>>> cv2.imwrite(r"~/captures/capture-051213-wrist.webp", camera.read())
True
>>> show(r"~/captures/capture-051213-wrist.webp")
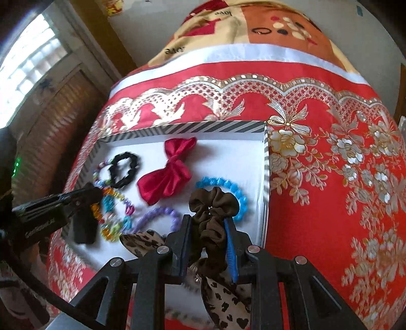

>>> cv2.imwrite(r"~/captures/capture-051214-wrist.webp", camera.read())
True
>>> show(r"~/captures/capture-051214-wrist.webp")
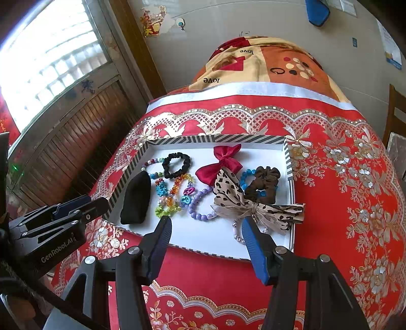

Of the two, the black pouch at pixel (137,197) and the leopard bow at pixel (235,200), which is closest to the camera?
the leopard bow
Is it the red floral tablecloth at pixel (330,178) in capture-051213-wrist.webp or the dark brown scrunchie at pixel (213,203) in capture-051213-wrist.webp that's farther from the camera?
the red floral tablecloth
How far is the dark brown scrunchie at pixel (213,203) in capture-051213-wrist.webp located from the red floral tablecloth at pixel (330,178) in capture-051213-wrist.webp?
around 155 mm
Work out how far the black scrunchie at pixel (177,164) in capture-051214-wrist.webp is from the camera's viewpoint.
around 342 mm
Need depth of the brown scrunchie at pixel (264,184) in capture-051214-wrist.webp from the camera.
around 224 mm
